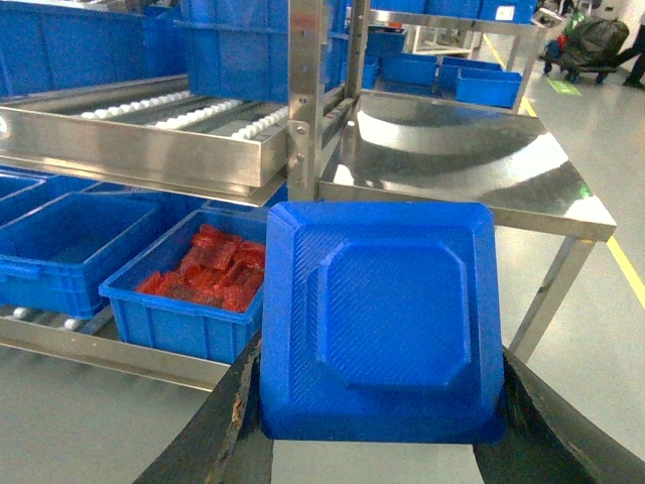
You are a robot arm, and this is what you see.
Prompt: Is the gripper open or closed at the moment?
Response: Partly open, around an object

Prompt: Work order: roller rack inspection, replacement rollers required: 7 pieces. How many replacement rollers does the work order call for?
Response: The work order calls for 7 pieces.

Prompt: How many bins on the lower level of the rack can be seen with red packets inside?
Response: There is one bin with red packets inside.

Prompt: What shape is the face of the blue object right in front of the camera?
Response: Square with rounded corners

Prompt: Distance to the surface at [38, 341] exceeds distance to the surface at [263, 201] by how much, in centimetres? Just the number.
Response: 35.8

